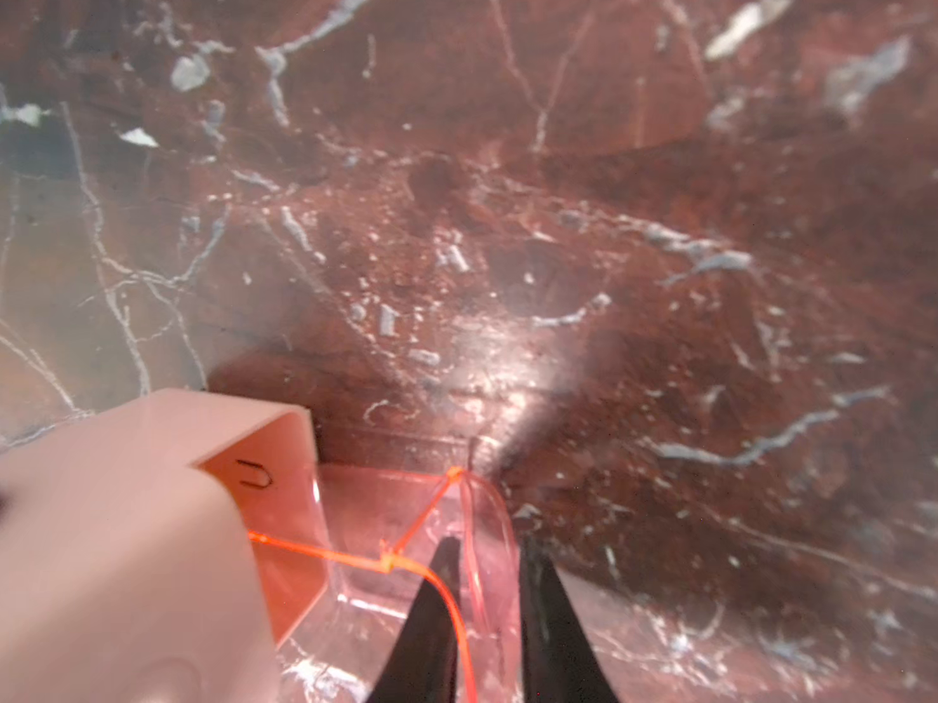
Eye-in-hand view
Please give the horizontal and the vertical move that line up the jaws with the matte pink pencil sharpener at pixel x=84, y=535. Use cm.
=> left by 6.8 / up by 2.5
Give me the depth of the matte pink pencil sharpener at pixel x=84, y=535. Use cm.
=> 7.2
